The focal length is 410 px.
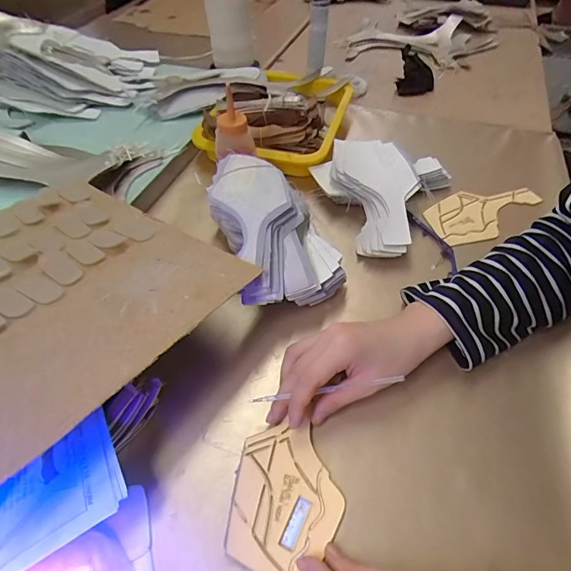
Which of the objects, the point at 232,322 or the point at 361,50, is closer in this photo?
the point at 232,322

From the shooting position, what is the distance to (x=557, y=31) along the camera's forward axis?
0.941 meters

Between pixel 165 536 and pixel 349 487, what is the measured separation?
0.468 ft

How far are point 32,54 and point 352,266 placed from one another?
60.2 cm

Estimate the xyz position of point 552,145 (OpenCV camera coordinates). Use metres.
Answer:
(0.396, -0.207, 0.608)

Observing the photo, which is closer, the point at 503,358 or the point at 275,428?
the point at 275,428

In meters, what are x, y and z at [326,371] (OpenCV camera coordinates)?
(0.032, 0.068, 0.323)

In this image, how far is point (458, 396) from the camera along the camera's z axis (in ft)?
1.218

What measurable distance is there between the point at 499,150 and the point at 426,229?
228mm

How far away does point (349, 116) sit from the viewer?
0.668 metres

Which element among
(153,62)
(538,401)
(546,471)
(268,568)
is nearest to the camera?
(268,568)

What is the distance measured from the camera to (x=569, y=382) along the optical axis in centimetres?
37.2

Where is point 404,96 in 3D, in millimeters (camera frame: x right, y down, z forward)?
(213, -337, 732)

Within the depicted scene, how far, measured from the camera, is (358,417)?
1.176 feet

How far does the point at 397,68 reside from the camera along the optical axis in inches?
31.26

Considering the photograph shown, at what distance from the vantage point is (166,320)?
322 millimetres

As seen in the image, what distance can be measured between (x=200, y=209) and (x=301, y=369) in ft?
0.896

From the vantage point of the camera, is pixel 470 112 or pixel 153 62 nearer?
pixel 470 112

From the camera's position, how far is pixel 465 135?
0.639 meters

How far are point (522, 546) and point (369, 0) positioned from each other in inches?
46.06

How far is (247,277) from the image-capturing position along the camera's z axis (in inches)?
14.13

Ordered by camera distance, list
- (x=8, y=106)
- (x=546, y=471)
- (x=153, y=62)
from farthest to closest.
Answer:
1. (x=153, y=62)
2. (x=8, y=106)
3. (x=546, y=471)

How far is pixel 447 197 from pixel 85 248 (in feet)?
1.438
